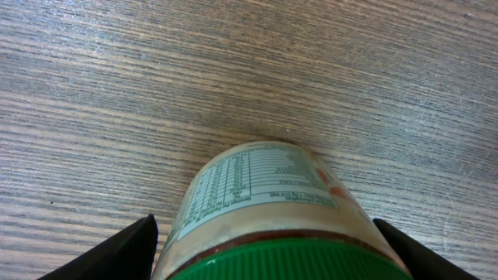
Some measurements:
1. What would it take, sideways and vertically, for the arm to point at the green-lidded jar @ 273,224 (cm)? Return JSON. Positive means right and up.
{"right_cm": 0.3, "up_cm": 2.9}
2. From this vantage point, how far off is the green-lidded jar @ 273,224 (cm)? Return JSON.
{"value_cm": 5.8}
